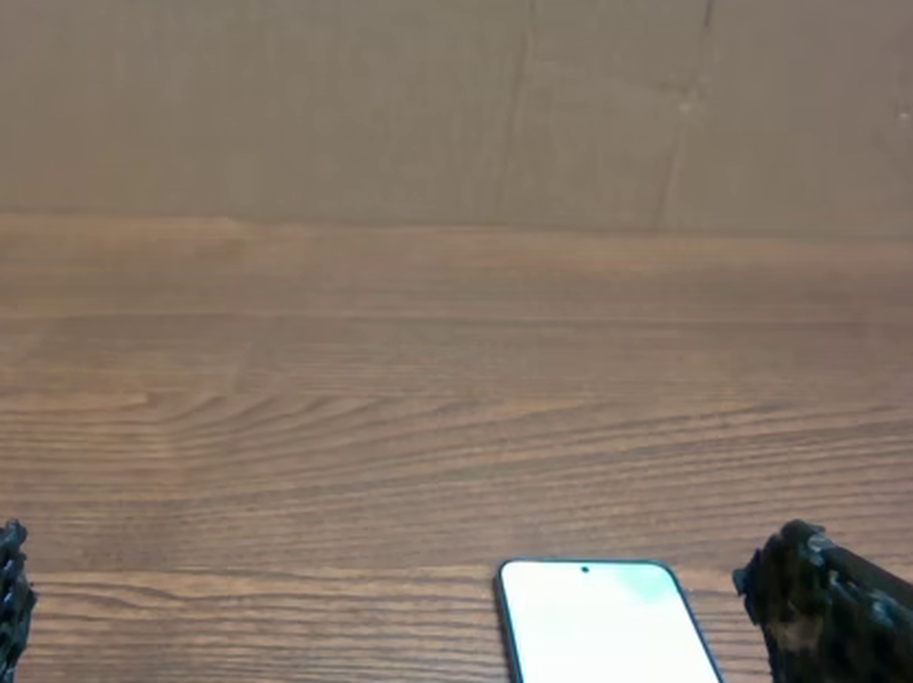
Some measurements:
**How far forward until the jaws are level with the phone in mm?**
114 millimeters

**In end-effector terms, how much left/right and up/down until the tool tip points at the phone in mm?**
92 millimeters to the right and 160 millimeters down

